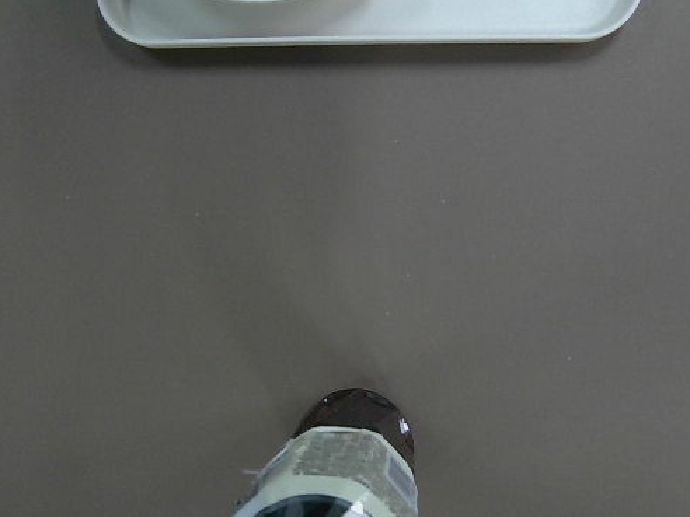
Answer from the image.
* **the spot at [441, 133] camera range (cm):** 36.7
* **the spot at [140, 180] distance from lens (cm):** 38.0
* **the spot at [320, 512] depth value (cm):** 18.8
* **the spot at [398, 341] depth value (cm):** 36.3
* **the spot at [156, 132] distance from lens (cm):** 38.0
